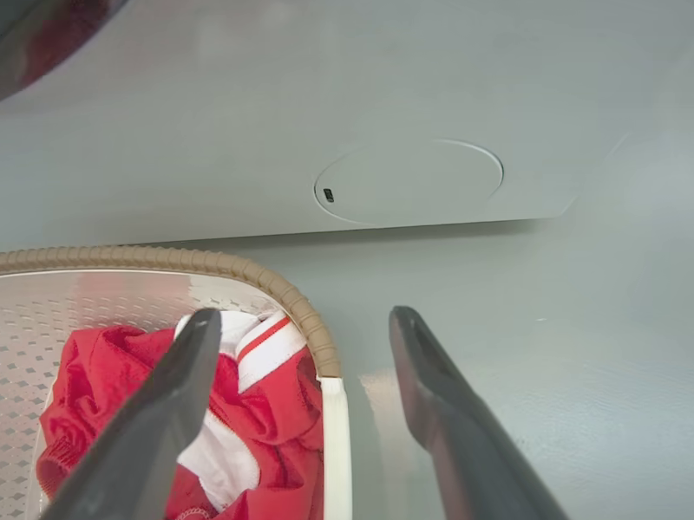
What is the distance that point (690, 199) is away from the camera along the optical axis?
360 mm

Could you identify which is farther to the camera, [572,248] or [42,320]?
[572,248]

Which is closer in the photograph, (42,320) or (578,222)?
(42,320)

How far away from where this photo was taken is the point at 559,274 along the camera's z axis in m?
0.35

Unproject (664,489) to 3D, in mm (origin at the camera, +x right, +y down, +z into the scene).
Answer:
(212, 152, 277)

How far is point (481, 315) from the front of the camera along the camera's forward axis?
0.35 m

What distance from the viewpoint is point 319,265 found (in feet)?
1.18

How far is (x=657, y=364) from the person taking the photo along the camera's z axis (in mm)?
312

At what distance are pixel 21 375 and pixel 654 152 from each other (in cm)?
51.9

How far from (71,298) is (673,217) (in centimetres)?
44.6

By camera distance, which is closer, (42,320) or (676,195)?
(42,320)

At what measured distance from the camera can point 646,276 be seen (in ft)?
1.12

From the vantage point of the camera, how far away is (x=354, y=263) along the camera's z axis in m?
0.36

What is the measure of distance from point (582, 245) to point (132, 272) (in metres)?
0.33

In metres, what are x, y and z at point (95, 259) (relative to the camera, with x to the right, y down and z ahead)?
(-0.134, -0.001, 0.222)

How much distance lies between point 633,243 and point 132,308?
0.38 metres

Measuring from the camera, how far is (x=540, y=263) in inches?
14.05

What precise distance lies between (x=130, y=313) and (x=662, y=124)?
45.3 cm

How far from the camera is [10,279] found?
9.20 inches

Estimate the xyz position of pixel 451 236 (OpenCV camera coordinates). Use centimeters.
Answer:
(8.8, -2.0, 37.7)

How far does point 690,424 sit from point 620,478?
6.2 centimetres
